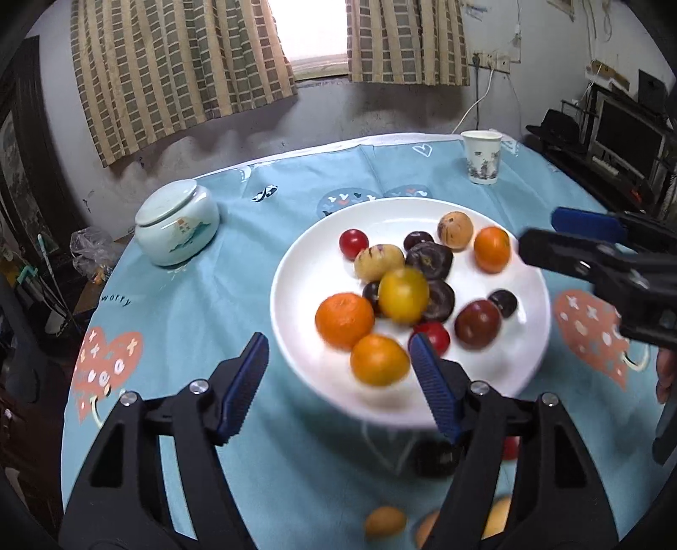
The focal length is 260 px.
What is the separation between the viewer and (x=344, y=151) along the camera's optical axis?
19.14 inches

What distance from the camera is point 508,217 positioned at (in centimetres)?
30.4

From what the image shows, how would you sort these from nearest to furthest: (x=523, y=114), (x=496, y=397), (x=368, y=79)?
(x=496, y=397) → (x=368, y=79) → (x=523, y=114)

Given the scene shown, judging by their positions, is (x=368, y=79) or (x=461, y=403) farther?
(x=368, y=79)

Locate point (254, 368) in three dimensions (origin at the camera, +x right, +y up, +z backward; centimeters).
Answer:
(-3.4, -4.1, -9.7)

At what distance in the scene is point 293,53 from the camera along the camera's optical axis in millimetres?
691

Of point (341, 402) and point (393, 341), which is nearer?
point (341, 402)

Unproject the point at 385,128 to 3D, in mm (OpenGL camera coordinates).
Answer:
(189, 564, -931)

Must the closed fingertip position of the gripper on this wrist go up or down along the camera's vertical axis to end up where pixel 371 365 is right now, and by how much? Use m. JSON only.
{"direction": "down", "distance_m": 0.028}

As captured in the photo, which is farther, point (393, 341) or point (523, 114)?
point (523, 114)

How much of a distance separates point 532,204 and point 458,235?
0.201 meters

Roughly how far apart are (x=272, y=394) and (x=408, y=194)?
1.034 feet

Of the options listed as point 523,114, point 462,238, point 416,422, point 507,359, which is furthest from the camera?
point 523,114

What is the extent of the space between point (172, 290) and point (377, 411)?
27.7 cm

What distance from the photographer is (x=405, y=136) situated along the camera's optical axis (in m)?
0.517

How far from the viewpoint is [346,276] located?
262 millimetres

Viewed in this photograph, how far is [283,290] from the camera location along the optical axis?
230mm

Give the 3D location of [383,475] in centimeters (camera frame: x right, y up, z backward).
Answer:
(3.1, -14.2, -13.5)

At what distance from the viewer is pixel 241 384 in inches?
3.23

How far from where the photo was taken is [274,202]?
1.246 ft

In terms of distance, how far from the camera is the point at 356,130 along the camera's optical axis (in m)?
0.926

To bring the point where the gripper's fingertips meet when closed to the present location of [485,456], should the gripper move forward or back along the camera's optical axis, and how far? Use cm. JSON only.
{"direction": "back", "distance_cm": 8.6}

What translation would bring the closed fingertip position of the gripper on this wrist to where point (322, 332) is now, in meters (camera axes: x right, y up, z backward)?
(-0.012, -0.012, -0.057)

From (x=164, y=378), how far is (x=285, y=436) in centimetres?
13.6

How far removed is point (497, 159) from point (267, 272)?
0.387 m

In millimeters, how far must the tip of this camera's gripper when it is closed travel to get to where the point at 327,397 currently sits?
52

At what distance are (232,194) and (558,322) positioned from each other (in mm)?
515
